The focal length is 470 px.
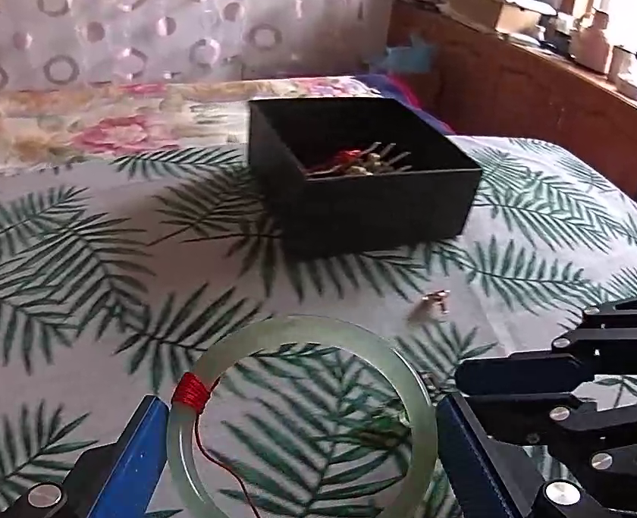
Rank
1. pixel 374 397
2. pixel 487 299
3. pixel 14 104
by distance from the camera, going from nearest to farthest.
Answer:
pixel 374 397 → pixel 487 299 → pixel 14 104

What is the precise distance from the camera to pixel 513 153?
0.472 meters

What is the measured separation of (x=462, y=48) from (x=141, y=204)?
1.822m

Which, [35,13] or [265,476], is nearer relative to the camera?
[265,476]

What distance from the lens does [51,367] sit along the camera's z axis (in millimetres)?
196

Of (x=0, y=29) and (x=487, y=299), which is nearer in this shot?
(x=487, y=299)

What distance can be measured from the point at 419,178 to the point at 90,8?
1.940 m

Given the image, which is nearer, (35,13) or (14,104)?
(14,104)

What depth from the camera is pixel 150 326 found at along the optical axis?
0.743 ft

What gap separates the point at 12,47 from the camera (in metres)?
1.520

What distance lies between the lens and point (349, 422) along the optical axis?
0.198m

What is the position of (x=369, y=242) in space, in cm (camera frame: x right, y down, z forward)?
(3.2, -1.1, 29.3)

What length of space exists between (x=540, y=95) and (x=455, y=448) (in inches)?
65.69

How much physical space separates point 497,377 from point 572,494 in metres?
0.118

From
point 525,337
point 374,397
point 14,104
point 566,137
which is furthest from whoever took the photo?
point 566,137

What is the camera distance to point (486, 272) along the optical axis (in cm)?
29.6

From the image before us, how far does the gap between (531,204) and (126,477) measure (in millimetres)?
392

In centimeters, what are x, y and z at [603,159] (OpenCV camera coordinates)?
(90.9, -32.6, 126.7)

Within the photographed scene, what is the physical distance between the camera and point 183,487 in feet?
0.342

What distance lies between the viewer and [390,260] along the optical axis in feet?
0.961

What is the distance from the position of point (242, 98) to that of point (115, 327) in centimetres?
119.8

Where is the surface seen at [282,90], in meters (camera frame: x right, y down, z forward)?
(-0.107, -0.514, 1.357)

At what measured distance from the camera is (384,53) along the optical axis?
1.814 metres
